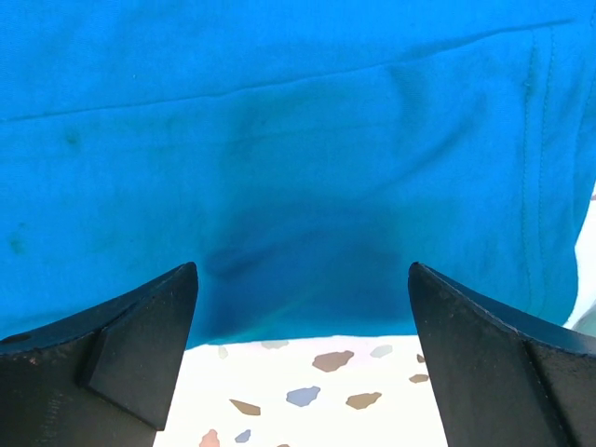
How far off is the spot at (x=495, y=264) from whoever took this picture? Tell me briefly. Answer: In this image, the depth of the spot at (x=495, y=264) is roughly 6.7 inches.
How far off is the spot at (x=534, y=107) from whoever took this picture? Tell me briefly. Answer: In this image, the depth of the spot at (x=534, y=107) is roughly 5.9 inches.
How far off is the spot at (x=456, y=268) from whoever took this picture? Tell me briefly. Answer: In this image, the depth of the spot at (x=456, y=268) is roughly 6.7 inches.
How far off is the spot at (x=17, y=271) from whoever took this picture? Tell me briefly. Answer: In this image, the depth of the spot at (x=17, y=271) is roughly 6.4 inches.
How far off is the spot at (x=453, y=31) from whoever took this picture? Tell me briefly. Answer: In this image, the depth of the spot at (x=453, y=31) is roughly 5.5 inches.
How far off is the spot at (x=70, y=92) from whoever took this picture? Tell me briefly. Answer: In this image, the depth of the spot at (x=70, y=92) is roughly 5.5 inches.
